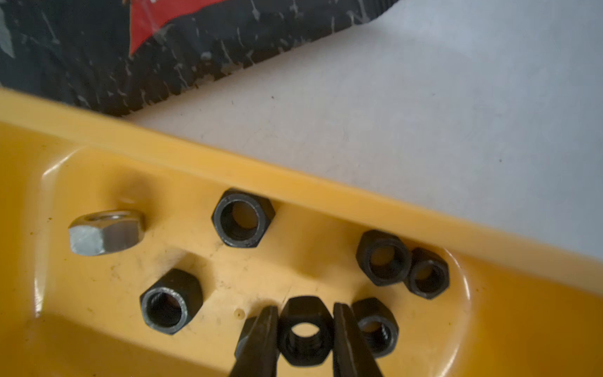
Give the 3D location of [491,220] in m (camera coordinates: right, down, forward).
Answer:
(0.088, 0.014, 0.108)

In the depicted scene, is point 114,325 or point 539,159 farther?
point 114,325

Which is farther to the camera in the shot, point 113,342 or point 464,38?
point 113,342

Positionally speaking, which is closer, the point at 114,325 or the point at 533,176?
the point at 533,176

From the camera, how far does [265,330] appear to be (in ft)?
0.26

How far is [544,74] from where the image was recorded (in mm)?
96

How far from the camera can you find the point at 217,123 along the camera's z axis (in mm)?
109

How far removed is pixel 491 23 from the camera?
9.4 cm

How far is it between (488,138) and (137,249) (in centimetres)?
17.4

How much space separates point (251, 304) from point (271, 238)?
35 millimetres

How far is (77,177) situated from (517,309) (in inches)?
7.94

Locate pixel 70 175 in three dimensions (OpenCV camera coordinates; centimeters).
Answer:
(-11.3, -0.6, 11.7)

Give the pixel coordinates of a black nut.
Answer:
(306,337)

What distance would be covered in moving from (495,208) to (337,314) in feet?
0.28

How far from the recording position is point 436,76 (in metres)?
0.10

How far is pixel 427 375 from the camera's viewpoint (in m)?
0.12

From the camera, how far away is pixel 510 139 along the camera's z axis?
0.10m

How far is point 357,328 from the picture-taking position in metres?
0.08
